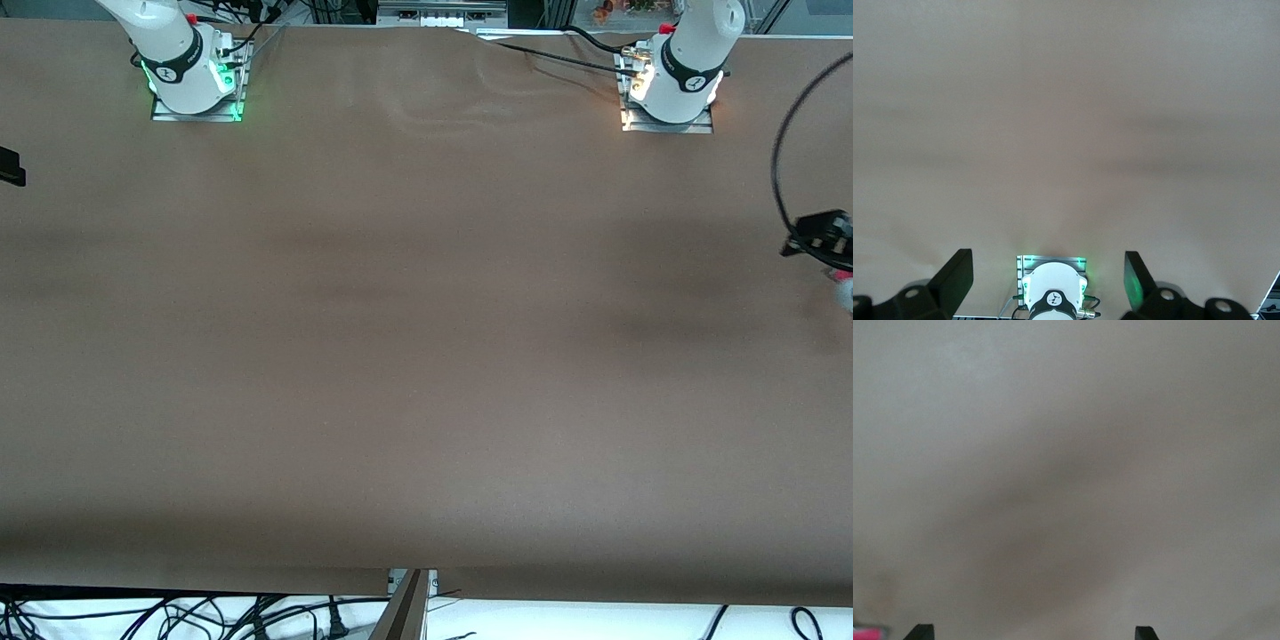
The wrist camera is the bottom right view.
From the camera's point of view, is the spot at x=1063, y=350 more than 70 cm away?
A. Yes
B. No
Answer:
B.
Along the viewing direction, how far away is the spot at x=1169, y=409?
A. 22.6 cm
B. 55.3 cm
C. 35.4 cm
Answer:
B.
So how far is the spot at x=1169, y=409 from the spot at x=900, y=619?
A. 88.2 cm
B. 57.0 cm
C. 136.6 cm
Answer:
B.
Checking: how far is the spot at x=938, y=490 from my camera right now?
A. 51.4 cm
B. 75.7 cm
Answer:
A.
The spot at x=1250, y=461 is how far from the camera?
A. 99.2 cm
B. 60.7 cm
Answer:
B.
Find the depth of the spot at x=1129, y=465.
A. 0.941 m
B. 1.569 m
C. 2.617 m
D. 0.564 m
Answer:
D.
